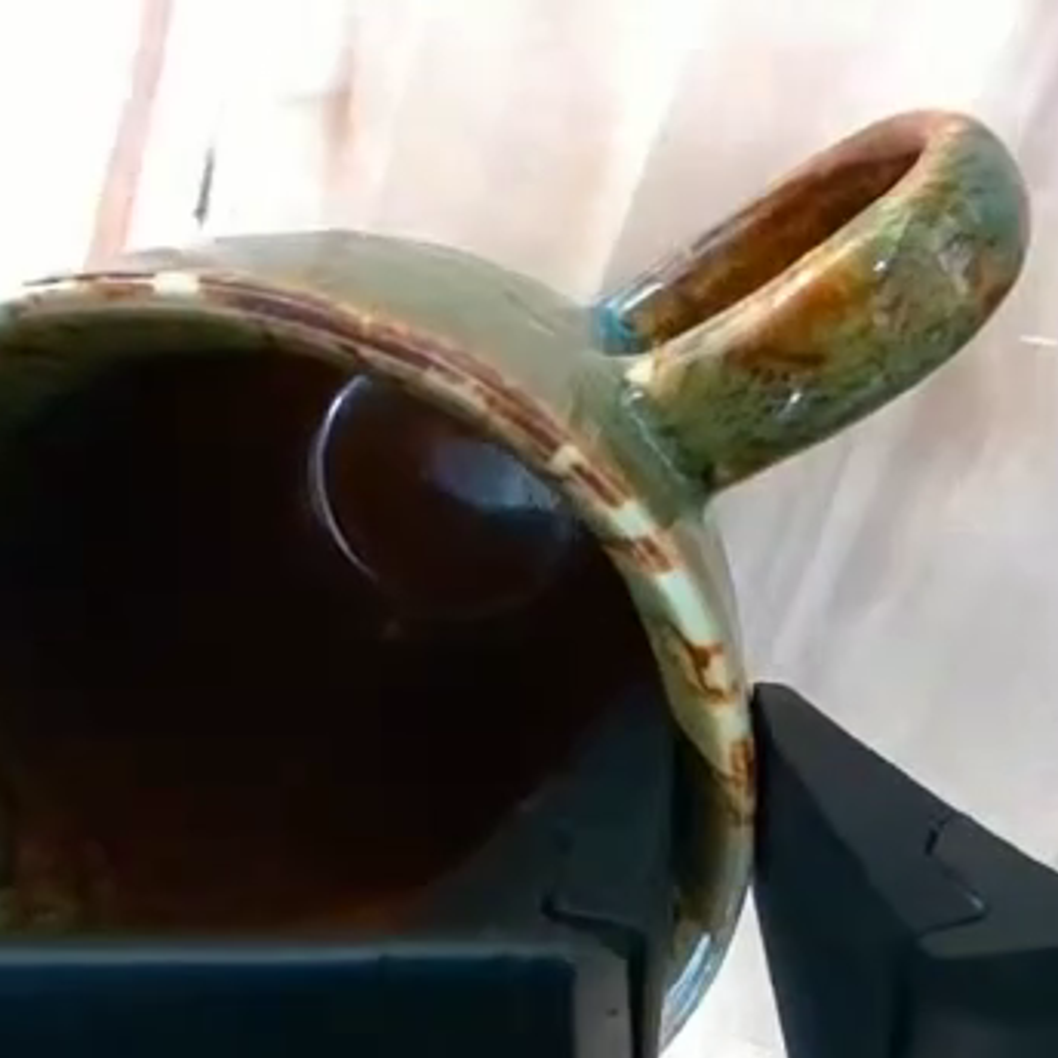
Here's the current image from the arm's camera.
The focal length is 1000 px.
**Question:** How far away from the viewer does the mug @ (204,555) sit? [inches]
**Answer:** The depth is 5.8 inches.

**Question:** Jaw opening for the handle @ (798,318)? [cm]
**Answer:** Maybe 4.6 centimeters.

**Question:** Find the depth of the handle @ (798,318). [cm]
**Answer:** The depth is 9.5 centimeters.

